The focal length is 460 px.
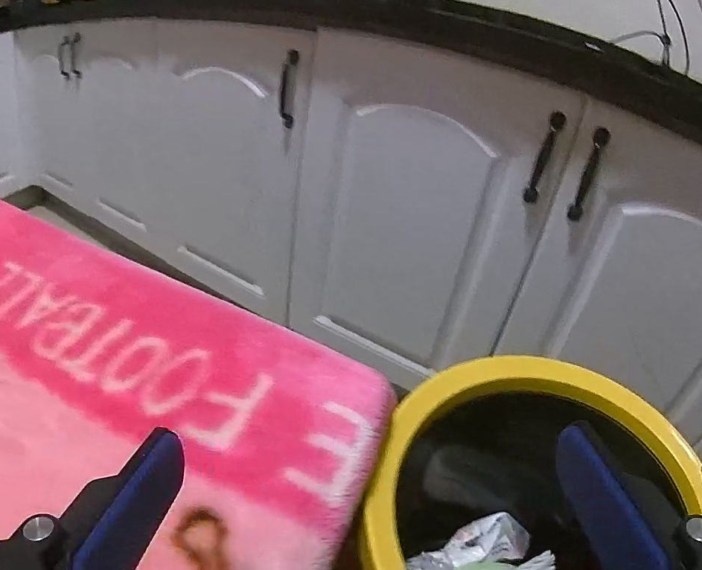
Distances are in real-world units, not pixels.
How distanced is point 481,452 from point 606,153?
0.380 m

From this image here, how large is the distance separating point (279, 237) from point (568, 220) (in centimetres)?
50.3

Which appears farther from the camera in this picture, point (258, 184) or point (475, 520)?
point (258, 184)

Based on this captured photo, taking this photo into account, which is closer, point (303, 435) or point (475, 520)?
point (303, 435)

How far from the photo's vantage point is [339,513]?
0.187 m

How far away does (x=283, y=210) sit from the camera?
2.616 feet

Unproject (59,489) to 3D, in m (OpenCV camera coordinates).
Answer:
(-0.131, 0.089, 0.160)

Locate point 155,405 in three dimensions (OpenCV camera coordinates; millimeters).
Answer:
(-98, 59, 209)

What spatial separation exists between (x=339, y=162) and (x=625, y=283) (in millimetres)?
453

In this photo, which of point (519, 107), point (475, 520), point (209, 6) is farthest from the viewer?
point (209, 6)

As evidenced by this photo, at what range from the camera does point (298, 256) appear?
2.722 feet

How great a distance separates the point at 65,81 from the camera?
1.000 meters

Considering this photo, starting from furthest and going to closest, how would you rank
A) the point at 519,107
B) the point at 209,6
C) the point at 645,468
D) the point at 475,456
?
the point at 209,6
the point at 519,107
the point at 475,456
the point at 645,468

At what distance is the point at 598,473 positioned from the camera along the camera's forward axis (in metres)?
0.086

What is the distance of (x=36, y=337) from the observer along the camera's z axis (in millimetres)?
230

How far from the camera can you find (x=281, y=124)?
71.2 centimetres

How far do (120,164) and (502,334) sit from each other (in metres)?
0.952

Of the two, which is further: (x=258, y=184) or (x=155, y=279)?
(x=258, y=184)

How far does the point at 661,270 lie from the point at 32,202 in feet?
6.057

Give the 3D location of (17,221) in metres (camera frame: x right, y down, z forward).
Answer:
(-0.299, -0.061, 0.329)

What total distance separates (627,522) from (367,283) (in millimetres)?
707

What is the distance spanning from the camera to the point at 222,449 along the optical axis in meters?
0.196

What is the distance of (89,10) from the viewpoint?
2.702 ft
